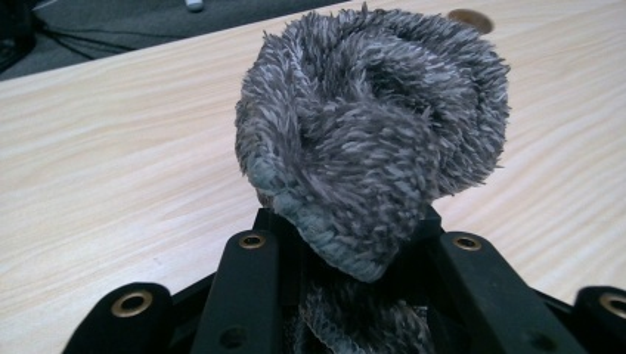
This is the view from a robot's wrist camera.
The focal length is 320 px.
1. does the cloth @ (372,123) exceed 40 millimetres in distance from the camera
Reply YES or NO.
YES.
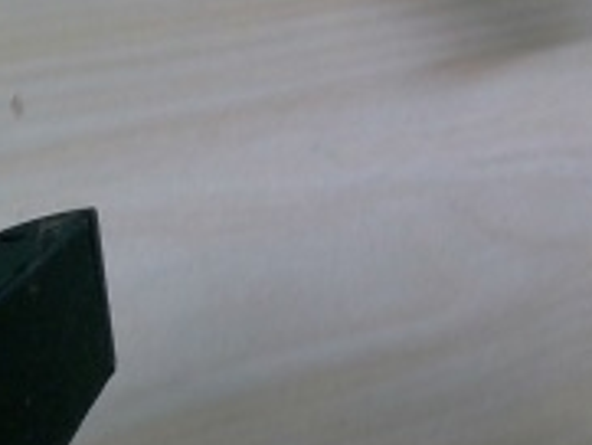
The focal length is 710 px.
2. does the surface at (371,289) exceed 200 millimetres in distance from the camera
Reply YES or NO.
NO.
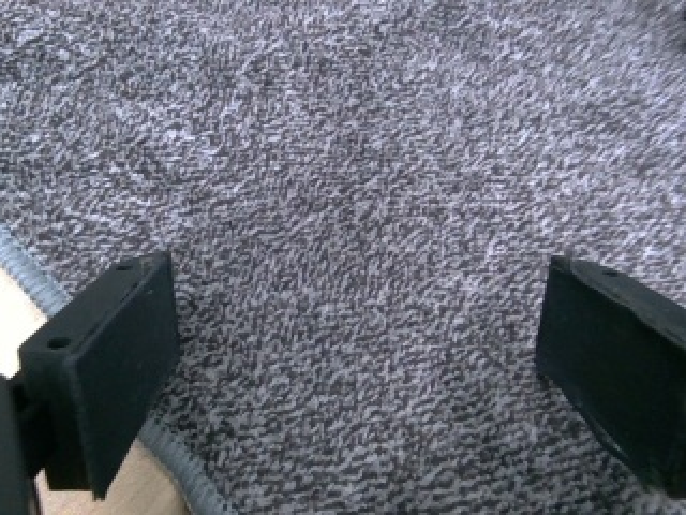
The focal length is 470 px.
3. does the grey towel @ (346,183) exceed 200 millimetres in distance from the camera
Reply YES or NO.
NO.
